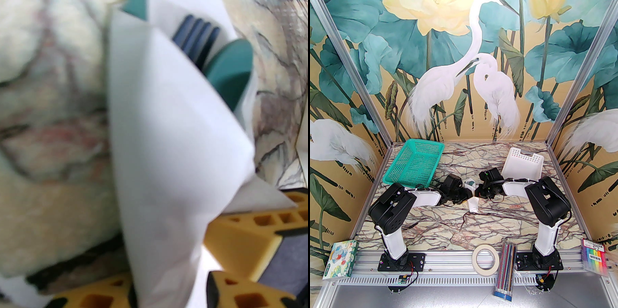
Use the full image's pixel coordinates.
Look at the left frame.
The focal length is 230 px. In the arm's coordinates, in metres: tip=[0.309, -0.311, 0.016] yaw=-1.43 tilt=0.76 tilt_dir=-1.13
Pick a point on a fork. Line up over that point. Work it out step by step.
Fork: pixel (198, 33)
Where the gripper would land: (152, 264)
Offset right in the image ≈ 0.014 m
Offset up in the image ≈ 0.097 m
Image right, in the arm's axes = (cos(yaw), sin(yaw)) = (cos(-1.43), sin(-1.43)) = (0.140, -0.990)
Image up, in the arm's axes = (-sin(yaw), cos(yaw)) = (0.990, 0.140)
Move = offset right × image right + offset up × image up = 0.014 × (0.140, -0.990) + 0.097 × (0.990, 0.140) = (0.098, 0.000) m
Goal = tip + move = (0.309, -0.311) + (0.098, 0.000) = (0.407, -0.311) m
Length of the move = √(0.098² + 0.000²) = 0.098 m
Lined up before the move (within 0.02 m)? 0.098 ≥ 0.02, so no
